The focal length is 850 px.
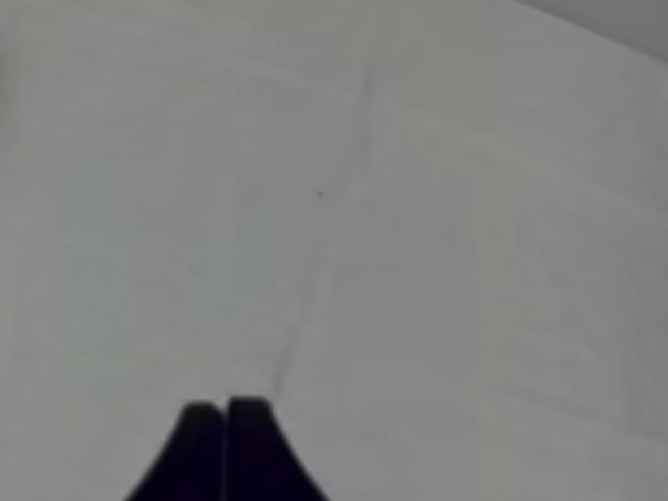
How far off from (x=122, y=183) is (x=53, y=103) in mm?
66

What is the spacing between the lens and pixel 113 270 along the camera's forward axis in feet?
1.105

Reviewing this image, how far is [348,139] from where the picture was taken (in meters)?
0.439

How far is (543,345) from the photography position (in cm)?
37.7

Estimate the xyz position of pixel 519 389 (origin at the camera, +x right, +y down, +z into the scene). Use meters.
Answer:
(0.081, 0.060, 0.356)

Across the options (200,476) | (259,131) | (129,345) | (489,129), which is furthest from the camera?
(489,129)

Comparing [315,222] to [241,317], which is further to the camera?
[315,222]

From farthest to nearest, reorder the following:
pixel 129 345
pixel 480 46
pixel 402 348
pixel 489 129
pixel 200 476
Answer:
pixel 480 46 → pixel 489 129 → pixel 402 348 → pixel 129 345 → pixel 200 476

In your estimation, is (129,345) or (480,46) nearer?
(129,345)

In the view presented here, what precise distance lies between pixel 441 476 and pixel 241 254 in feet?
0.416

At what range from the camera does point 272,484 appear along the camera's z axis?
8.5 centimetres

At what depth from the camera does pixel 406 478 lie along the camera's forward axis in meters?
0.310

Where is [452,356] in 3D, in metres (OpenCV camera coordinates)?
(0.051, 0.045, 0.358)

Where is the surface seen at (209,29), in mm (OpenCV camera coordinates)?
(-72, -129, 477)

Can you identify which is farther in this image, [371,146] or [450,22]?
[450,22]

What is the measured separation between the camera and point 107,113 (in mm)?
403

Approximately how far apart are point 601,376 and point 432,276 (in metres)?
0.092

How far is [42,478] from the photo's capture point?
266 millimetres

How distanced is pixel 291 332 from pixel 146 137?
12.7cm

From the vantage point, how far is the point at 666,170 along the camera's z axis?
0.514 metres

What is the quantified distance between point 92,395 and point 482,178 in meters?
0.248

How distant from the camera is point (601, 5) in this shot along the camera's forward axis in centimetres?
61.3

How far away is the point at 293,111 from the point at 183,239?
118 mm
